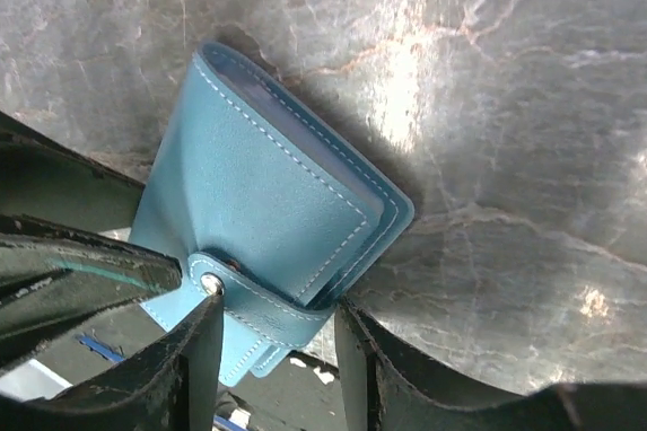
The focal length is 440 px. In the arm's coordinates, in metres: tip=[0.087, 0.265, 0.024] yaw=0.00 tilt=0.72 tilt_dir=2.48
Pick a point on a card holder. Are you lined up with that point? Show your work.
Card holder: pixel (259, 196)
Going straight down, the gripper lands at: (277, 306)
Error right in the picture ≈ -0.002 m
Error up in the picture ≈ 0.040 m
Picture right, in the arm's axes = (cos(yaw), sin(yaw)) = (cos(0.00), sin(0.00)) = (1.000, 0.000)
Picture up, in the arm's axes = (-sin(yaw), cos(yaw)) = (0.000, 1.000)
Move = error right · picture right + error up · picture up = -0.002 · (1.000, 0.000) + 0.040 · (0.000, 1.000) = (-0.002, 0.040) m
Target = tip + move = (0.087, 0.265) + (-0.002, 0.040) = (0.085, 0.305) m
Distance to move = √((-0.002)² + 0.040²) = 0.040 m
Lined up (within 0.02 m)? 0.040 ≥ 0.02, so no
